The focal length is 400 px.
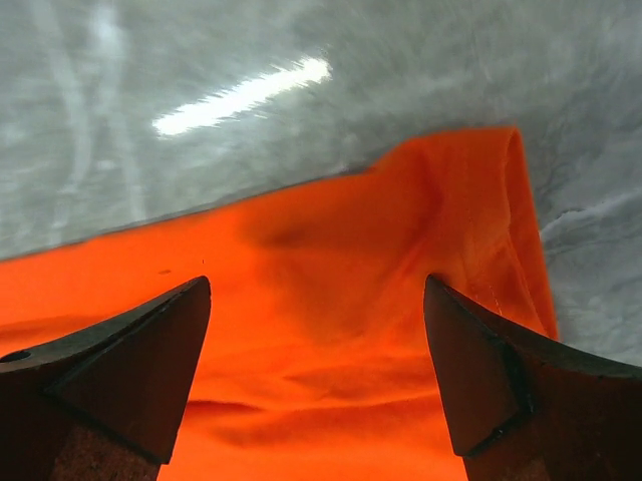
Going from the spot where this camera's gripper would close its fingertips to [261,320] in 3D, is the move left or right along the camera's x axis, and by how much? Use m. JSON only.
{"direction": "left", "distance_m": 0.026}

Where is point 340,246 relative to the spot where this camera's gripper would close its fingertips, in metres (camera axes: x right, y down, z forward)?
(0.010, -0.015, 0.010)

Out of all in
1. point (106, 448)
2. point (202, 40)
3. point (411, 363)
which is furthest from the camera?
point (411, 363)

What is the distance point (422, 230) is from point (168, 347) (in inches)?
3.77

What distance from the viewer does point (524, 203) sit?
135mm

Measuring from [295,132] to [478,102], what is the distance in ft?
0.21

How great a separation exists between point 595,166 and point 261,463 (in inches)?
8.35

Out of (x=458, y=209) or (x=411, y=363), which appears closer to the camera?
(x=458, y=209)

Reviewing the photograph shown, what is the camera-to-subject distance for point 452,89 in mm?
129

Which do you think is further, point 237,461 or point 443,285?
point 237,461

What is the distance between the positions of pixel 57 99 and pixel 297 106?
110mm

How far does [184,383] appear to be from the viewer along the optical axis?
0.404 ft

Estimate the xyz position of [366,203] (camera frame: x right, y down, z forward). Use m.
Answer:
(0.014, -0.013, 0.150)

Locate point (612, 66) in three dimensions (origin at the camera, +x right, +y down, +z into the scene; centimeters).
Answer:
(8.4, -5.1, 11.6)

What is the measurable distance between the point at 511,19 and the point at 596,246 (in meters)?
0.08

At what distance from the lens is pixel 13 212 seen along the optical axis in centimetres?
20.5

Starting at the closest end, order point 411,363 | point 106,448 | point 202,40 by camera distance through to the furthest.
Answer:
point 106,448 → point 202,40 → point 411,363

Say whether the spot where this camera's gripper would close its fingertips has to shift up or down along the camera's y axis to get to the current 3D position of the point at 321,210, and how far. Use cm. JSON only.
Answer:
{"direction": "up", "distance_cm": 2.9}

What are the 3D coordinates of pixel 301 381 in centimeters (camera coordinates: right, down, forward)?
(-1.3, 7.0, 19.2)

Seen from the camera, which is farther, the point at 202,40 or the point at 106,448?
the point at 202,40

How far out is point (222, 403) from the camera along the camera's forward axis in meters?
0.21

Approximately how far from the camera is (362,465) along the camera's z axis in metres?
0.20

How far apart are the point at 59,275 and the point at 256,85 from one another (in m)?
0.16

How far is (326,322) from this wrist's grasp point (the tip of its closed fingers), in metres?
0.03

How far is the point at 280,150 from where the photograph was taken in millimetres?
153

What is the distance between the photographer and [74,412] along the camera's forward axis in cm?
7.1

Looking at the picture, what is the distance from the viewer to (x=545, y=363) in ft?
0.23
